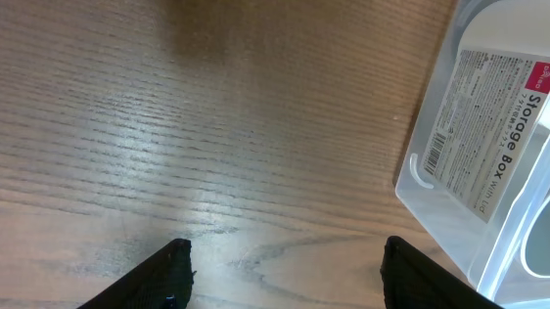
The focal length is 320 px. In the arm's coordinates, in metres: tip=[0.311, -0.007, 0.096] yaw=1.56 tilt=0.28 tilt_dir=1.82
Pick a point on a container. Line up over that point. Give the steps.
Container: at (509, 228)
Going straight down, the gripper lands at: (234, 133)
Error right in the picture ≈ 0.103 m
Error up in the picture ≈ -0.017 m
Picture right, in the arm's axes = (cos(yaw), sin(yaw)) = (cos(1.56), sin(1.56)) = (0.011, 1.000)
Picture up, in the arm's axes = (-sin(yaw), cos(yaw)) = (-1.000, 0.011)
Move = error right × picture right + error up × picture up = 0.103 × (0.011, 1.000) + (-0.017) × (-1.000, 0.011) = (0.018, 0.103) m
New position = tip + move = (0.311, -0.007) + (0.018, 0.103) = (0.329, 0.096) m
Length of the move = √(0.018² + 0.103²) = 0.105 m
Lined up before the move (within 0.02 m)? 0.105 ≥ 0.02, so no
